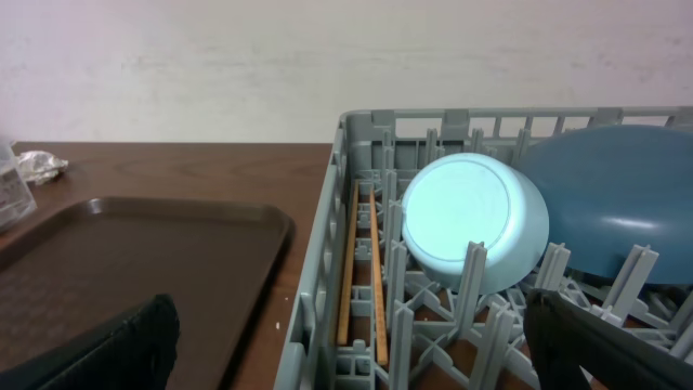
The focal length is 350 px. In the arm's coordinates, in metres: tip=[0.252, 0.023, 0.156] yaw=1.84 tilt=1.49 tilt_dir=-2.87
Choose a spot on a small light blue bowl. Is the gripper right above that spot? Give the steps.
Small light blue bowl: pixel (471, 217)
Going straight down, the gripper lands: below the picture
Offset right in the picture: about 0.090 m
Offset up in the picture: about 0.155 m
Picture right, in the arm's axes = (cos(yaw), sin(yaw)) = (cos(1.84), sin(1.84)) = (-0.266, 0.964)
Picture up, in the arm's axes = (-sin(yaw), cos(yaw)) = (-0.964, -0.266)
Move = offset right * picture right + offset up * picture up = 0.090 * (-0.266, 0.964) + 0.155 * (-0.964, -0.266) = (-0.173, 0.046) m
New position = tip + move = (0.252, 0.023) + (-0.173, 0.046) = (0.079, 0.069) m
Length of the move = sqrt((-0.173)^2 + 0.046^2) = 0.179 m
Lined up (within 0.02 m)? 0.179 >= 0.02, so no
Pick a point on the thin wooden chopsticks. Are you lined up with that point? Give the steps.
Thin wooden chopsticks: pixel (377, 271)
Going straight down, the gripper lands: below the picture
Offset right in the picture: about 0.021 m
Offset up in the picture: about 0.177 m
Picture right, in the arm's axes = (cos(yaw), sin(yaw)) = (cos(1.84), sin(1.84)) = (-0.266, 0.964)
Picture up, in the arm's axes = (-sin(yaw), cos(yaw)) = (-0.964, -0.266)
Move = offset right * picture right + offset up * picture up = 0.021 * (-0.266, 0.964) + 0.177 * (-0.964, -0.266) = (-0.176, -0.027) m
New position = tip + move = (0.252, 0.023) + (-0.176, -0.027) = (0.076, -0.004) m
Length of the move = sqrt((-0.176)^2 + (-0.027)^2) = 0.178 m
Lined up (within 0.02 m)? 0.178 >= 0.02, so no
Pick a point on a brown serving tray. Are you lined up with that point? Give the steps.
Brown serving tray: pixel (130, 260)
Going straight down, the gripper lands: below the picture
Offset right in the picture: about -0.238 m
Offset up in the picture: about 0.222 m
Picture right, in the arm's axes = (cos(yaw), sin(yaw)) = (cos(1.84), sin(1.84)) = (-0.266, 0.964)
Picture up, in the arm's axes = (-sin(yaw), cos(yaw)) = (-0.964, -0.266)
Move = offset right * picture right + offset up * picture up = -0.238 * (-0.266, 0.964) + 0.222 * (-0.964, -0.266) = (-0.151, -0.288) m
New position = tip + move = (0.252, 0.023) + (-0.151, -0.288) = (0.101, -0.265) m
Length of the move = sqrt((-0.151)^2 + (-0.288)^2) = 0.325 m
Lined up (within 0.02 m)? 0.325 >= 0.02, so no
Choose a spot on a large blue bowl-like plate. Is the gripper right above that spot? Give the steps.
Large blue bowl-like plate: pixel (617, 195)
Going straight down, the gripper lands: below the picture
Offset right in the picture: about 0.205 m
Offset up in the picture: about 0.167 m
Picture right, in the arm's axes = (cos(yaw), sin(yaw)) = (cos(1.84), sin(1.84)) = (-0.266, 0.964)
Picture up, in the arm's axes = (-sin(yaw), cos(yaw)) = (-0.964, -0.266)
Move = offset right * picture right + offset up * picture up = 0.205 * (-0.266, 0.964) + 0.167 * (-0.964, -0.266) = (-0.216, 0.153) m
New position = tip + move = (0.252, 0.023) + (-0.216, 0.153) = (0.036, 0.176) m
Length of the move = sqrt((-0.216)^2 + 0.153^2) = 0.265 m
Lined up (within 0.02 m)? 0.265 >= 0.02, so no
